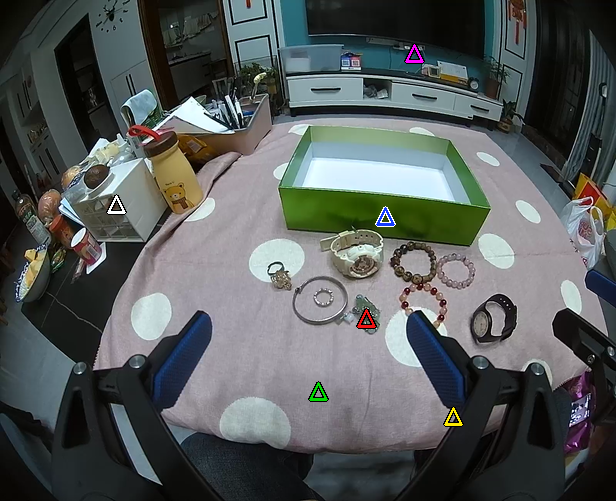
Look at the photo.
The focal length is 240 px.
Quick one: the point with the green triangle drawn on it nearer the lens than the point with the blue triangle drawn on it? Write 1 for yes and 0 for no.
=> 1
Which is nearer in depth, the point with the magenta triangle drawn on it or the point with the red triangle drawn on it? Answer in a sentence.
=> It's the point with the red triangle drawn on it.
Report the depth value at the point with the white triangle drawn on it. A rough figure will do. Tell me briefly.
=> 282 mm.
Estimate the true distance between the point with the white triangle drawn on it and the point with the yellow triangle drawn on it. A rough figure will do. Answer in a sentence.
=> I get 525 mm.
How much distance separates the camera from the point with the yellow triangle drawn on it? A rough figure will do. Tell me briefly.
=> Maybe 155 mm.
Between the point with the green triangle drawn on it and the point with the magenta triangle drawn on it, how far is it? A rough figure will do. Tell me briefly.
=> About 2439 mm, straight-line.
